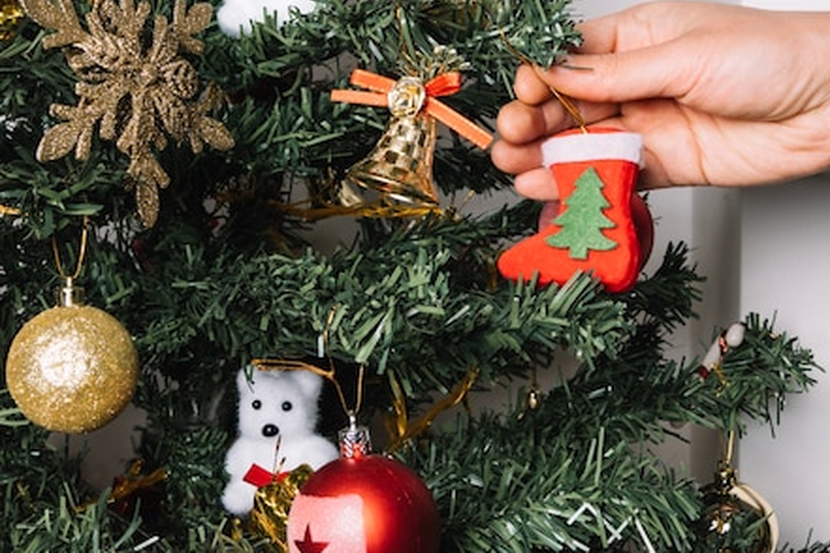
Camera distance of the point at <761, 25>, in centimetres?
87.4
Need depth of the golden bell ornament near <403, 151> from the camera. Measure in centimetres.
80.5
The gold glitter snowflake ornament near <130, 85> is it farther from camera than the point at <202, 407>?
No.
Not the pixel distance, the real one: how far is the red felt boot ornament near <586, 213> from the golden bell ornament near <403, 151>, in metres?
0.081
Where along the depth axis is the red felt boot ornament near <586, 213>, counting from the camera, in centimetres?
81.6
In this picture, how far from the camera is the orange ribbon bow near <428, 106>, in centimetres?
80.8
